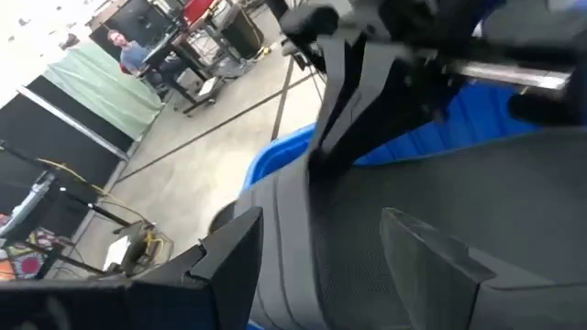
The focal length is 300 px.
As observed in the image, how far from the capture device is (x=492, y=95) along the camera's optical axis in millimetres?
312

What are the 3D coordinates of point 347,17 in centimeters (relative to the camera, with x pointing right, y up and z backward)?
(3.3, 9.7, -19.1)

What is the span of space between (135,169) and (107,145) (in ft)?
2.304

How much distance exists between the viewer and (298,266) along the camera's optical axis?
0.485 ft

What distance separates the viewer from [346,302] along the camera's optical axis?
0.148m

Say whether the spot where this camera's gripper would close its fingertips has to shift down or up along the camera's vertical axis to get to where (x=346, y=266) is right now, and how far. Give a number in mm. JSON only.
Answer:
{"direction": "down", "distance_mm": 33}

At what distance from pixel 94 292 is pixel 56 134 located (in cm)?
547.2

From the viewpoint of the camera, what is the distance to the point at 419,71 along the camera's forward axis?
14.3 centimetres

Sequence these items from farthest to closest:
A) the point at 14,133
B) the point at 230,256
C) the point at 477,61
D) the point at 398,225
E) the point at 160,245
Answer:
the point at 14,133
the point at 160,245
the point at 477,61
the point at 398,225
the point at 230,256

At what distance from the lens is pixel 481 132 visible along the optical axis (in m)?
0.348

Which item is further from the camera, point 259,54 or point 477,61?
point 259,54

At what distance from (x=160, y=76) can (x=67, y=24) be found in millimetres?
1835

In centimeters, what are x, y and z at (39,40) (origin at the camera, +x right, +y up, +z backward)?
(-374.0, 185.6, -429.6)

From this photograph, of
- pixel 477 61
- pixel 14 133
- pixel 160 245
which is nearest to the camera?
pixel 477 61

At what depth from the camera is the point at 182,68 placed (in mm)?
4266

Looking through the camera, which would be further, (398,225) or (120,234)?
(120,234)

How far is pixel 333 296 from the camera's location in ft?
0.485

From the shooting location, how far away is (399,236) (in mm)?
88

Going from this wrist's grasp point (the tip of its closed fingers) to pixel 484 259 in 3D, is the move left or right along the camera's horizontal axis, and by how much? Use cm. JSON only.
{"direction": "right", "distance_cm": 3.2}

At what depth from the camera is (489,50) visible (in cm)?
13.2

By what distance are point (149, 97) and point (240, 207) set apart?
567.3cm

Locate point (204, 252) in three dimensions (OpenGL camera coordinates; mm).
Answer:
(-21, -20, -69)

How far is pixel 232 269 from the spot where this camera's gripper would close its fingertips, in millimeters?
48

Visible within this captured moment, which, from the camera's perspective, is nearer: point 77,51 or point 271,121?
point 271,121

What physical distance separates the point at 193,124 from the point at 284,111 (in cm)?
185.3

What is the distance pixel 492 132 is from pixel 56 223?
4.882m

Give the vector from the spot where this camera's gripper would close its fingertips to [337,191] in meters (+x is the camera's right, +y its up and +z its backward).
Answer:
(0.014, 0.006, -0.062)
